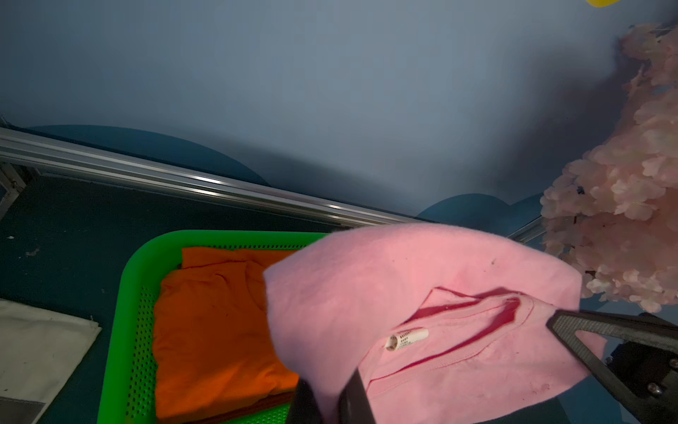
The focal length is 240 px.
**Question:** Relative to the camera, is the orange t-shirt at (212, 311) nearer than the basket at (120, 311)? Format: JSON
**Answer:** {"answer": false}

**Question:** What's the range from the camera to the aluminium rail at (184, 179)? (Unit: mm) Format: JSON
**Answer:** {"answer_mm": 404}

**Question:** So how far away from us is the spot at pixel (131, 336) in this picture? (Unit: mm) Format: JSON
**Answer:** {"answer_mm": 265}

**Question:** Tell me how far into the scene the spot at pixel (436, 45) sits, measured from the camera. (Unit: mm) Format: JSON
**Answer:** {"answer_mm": 319}

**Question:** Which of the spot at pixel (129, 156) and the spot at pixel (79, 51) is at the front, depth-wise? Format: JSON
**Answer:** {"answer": "spot at pixel (79, 51)"}

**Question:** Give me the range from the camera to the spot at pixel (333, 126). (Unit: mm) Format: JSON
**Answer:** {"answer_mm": 409}

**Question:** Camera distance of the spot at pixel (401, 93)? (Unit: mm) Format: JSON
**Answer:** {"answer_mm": 372}

